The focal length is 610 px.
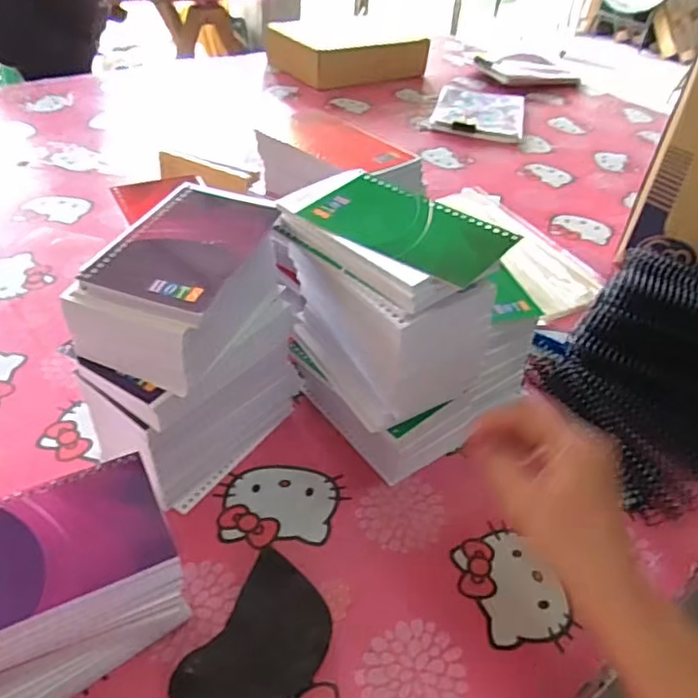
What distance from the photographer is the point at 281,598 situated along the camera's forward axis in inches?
14.86

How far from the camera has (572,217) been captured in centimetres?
82.5

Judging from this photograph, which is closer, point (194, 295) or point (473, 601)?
point (194, 295)

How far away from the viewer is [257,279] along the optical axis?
0.446 meters

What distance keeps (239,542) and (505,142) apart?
85.0 centimetres

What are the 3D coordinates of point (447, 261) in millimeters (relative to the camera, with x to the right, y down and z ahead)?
(60, -53, 373)

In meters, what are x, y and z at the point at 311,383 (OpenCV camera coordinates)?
(-0.034, 0.031, 0.541)

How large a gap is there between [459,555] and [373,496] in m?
0.076

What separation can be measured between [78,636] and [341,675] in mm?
152

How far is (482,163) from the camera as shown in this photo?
0.952 metres

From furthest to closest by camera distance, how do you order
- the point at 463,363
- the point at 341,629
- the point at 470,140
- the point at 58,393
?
1. the point at 470,140
2. the point at 58,393
3. the point at 463,363
4. the point at 341,629

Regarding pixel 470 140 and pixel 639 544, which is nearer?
pixel 639 544

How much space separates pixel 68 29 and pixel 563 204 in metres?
1.480

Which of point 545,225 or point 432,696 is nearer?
point 432,696

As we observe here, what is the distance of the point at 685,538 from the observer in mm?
458

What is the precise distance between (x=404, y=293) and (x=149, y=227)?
0.177 meters

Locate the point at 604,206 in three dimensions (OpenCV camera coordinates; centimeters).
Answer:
(36.1, -20.1, 85.8)

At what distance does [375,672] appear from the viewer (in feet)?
1.214

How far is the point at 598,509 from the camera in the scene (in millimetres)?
308

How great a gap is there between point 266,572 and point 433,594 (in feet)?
0.373

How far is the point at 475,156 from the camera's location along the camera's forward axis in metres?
0.974

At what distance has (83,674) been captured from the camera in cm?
34.5

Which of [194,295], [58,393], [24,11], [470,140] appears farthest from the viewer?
[24,11]
